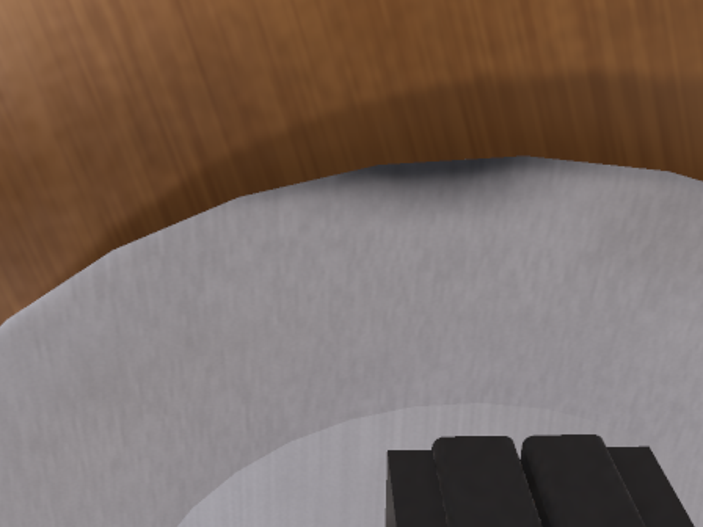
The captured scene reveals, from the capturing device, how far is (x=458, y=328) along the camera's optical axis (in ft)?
0.52

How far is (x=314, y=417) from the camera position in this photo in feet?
0.57

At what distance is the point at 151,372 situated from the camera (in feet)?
0.52

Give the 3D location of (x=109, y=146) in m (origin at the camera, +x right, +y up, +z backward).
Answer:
(-0.042, 0.020, -0.156)

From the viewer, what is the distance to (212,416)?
6.61 inches

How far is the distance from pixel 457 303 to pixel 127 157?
0.205ft

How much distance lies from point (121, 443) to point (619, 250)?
95 mm

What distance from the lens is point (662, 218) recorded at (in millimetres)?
142

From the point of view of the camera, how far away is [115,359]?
0.510ft

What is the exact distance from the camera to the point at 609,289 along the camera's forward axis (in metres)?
0.15

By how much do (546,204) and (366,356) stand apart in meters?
0.04

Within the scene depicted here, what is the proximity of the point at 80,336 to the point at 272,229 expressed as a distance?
0.04 meters

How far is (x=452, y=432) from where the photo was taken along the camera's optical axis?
175 millimetres

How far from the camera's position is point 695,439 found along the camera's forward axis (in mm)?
174

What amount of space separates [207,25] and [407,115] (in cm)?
3.6

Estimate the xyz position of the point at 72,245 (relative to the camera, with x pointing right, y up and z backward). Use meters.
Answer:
(-0.050, 0.003, -0.163)

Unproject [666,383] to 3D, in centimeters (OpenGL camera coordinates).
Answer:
(5.8, -2.2, -16.6)
